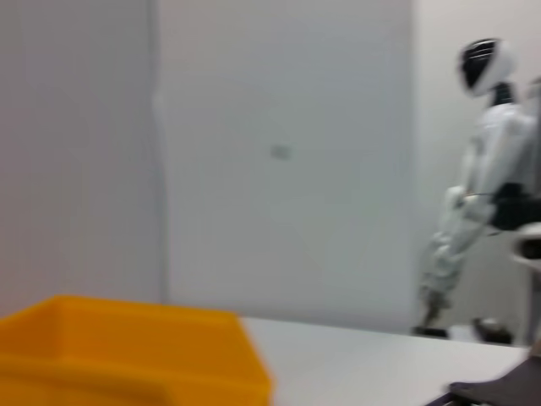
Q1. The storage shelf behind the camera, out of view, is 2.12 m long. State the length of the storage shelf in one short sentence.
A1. The storage shelf is 2.12 m long.

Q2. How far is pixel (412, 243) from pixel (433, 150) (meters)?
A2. around 1.828m

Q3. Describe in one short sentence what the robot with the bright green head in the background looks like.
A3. The robot in the background has a black and white head, not a bright green one, and a mostly white body.

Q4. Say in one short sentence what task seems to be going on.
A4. The exact task isn't clear, but it seems to be tabletop work involving an open container.

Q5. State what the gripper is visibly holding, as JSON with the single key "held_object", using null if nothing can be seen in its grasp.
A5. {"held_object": null}

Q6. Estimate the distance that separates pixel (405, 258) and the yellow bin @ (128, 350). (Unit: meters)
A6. around 0.443m

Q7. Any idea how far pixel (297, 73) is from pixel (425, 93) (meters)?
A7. around 1.851m

